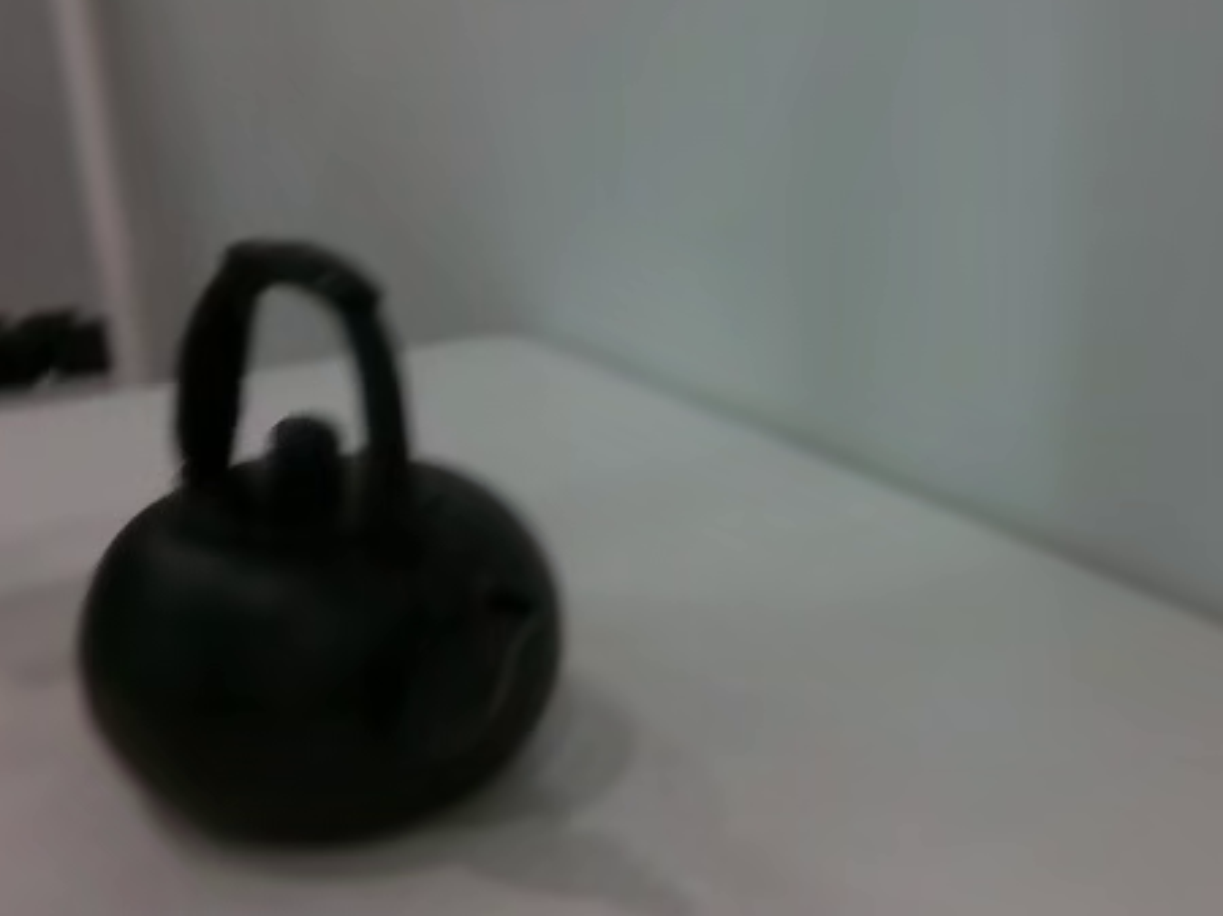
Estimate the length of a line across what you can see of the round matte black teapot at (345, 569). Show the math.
True size ≈ 11.5 cm
Endpoints: (158, 500), (561, 649)
Size in the image = √((561 - 158)² + (649 - 500)²) = 430 px
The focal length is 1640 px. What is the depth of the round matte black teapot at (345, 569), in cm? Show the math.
Distance = focal length × true size / size in the image = 1640 × 11.5 / 430 = 43.9 cm
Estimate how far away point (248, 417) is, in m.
0.82
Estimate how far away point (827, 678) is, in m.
0.53
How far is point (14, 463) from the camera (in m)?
0.77
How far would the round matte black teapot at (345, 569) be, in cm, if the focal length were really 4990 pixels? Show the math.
Distance = focal length × true size / size in the image = 4990 × 11.5 / 430 = 133.5 cm
